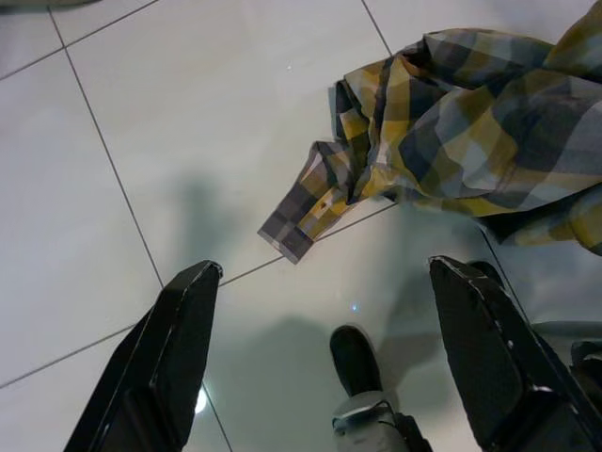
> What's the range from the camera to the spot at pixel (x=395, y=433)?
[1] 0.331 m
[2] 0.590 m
1
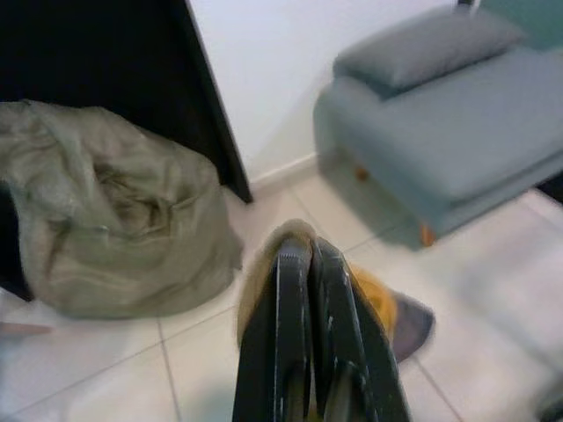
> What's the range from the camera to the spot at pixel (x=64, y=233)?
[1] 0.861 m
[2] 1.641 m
1
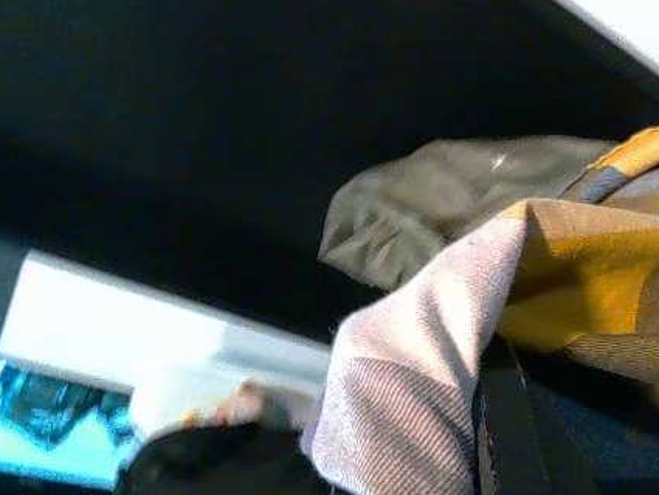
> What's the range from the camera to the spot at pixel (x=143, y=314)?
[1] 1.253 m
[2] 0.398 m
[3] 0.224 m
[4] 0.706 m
1
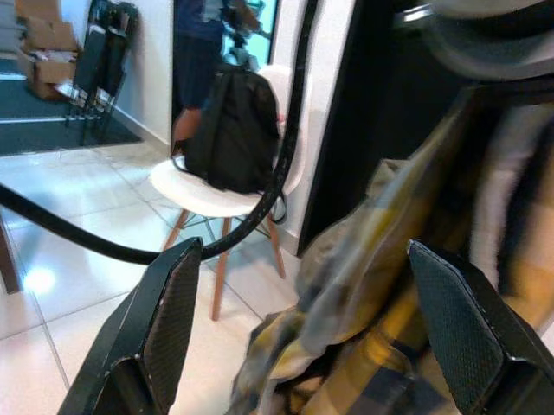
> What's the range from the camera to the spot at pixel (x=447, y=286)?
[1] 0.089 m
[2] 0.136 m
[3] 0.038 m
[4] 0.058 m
1
